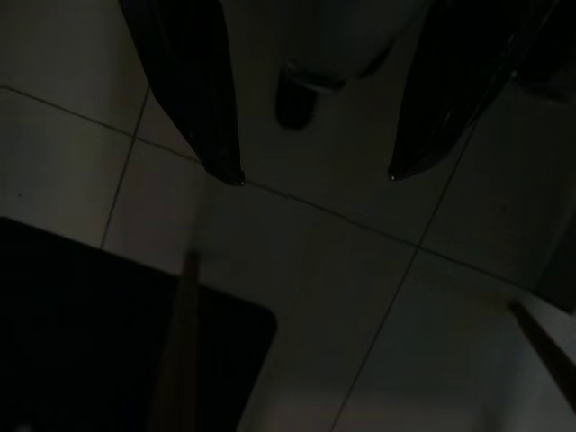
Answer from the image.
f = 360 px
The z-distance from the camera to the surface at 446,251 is 76 cm.
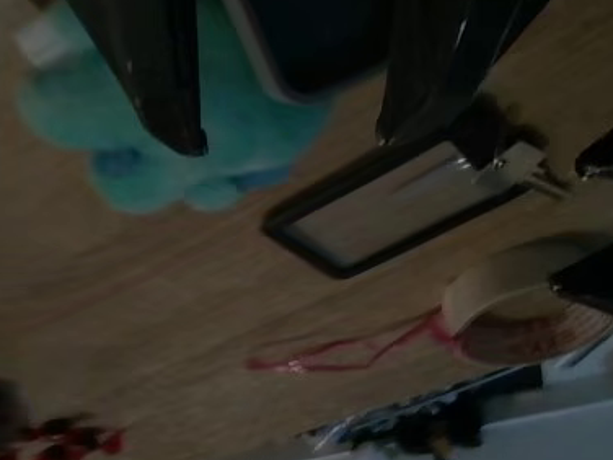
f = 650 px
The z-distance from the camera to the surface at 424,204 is 30 cm.
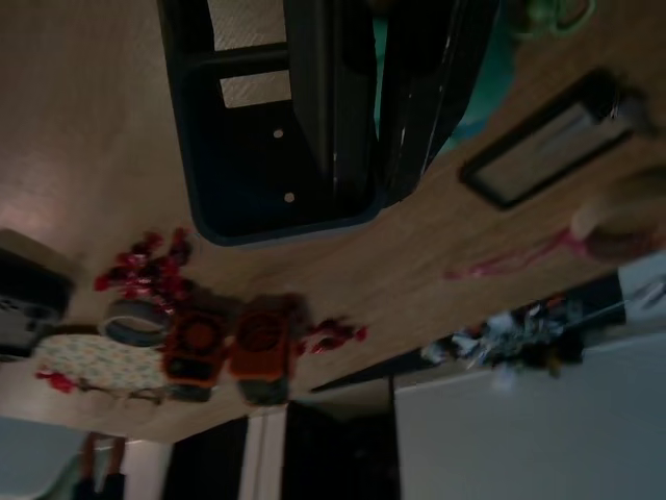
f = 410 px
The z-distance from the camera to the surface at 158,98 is 27 cm.
